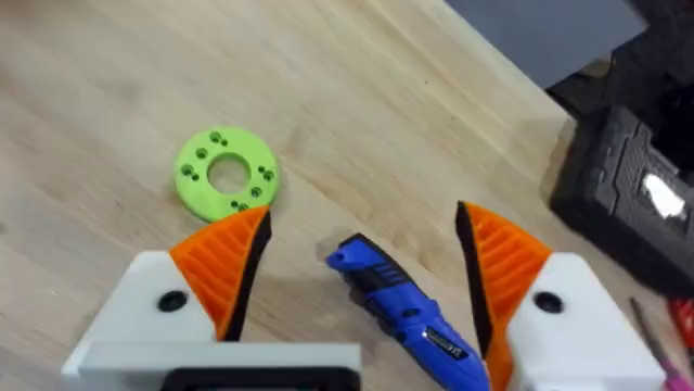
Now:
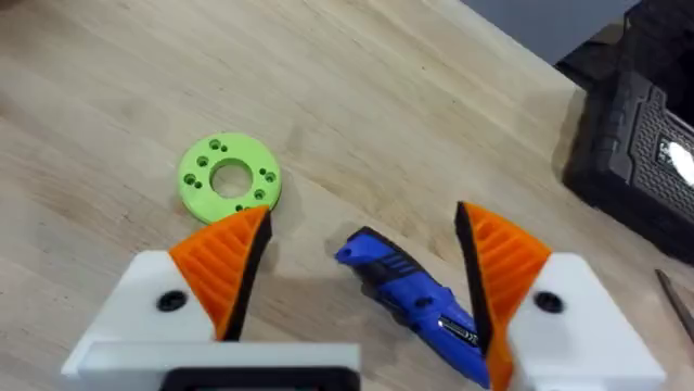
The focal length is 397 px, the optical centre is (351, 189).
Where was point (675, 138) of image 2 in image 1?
[656, 174]
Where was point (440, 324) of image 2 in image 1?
[425, 335]
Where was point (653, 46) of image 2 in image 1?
[635, 84]
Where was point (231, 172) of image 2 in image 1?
[229, 166]
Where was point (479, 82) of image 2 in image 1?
[478, 101]
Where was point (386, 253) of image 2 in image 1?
[377, 261]
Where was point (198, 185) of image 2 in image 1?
[195, 177]
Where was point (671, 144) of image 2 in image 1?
[653, 180]
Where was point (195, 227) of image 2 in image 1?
[188, 219]
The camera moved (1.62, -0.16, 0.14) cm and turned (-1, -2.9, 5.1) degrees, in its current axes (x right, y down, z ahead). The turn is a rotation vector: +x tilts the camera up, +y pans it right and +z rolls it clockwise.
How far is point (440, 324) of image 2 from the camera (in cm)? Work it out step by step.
Match in image 1: (425, 335)
Lens distortion: small
Corrected for the turn = (425, 335) rotated by (1, 2.9, -5.1) degrees = (458, 321)
Disparity in x = 458 - 440 = 18 px
Pixels from centre = 458 - 351 = 107 px
Depth = (focal length * move right - pixels from centre * move ahead) / disparity = (397 * 1.62 - 107 * 0.14) / 18 = (643.14 - 14.98) / 18 = 628.16 / 18 = 34.9 cm
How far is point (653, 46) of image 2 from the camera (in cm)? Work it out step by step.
Match in image 1: (635, 84)
Lens distortion: small
Corrected for the turn = (635, 84) rotated by (1, 2.9, -5.1) degrees = (657, 45)
Disparity in x = 657 - 653 = 4 px, too small to triangulate
Depth by eye: about 185.5 cm
